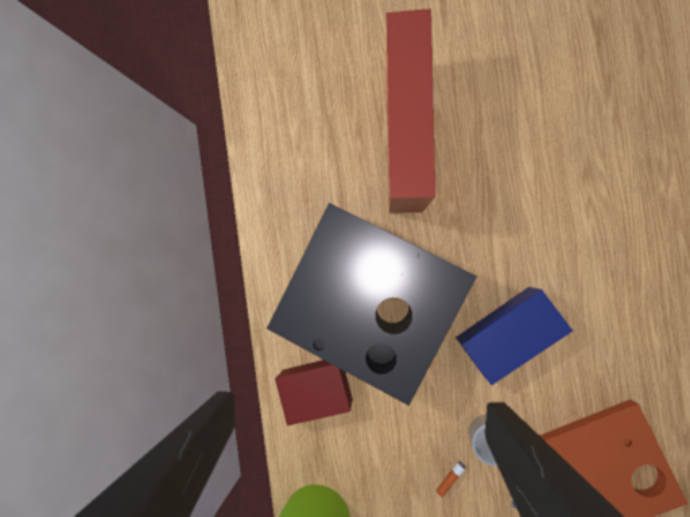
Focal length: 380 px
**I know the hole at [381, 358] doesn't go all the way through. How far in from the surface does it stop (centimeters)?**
4.0

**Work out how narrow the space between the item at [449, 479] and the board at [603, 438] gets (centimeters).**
7.3

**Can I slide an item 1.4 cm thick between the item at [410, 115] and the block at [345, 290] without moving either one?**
yes

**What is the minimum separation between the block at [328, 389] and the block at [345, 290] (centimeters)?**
0.7

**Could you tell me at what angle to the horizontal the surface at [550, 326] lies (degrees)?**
0

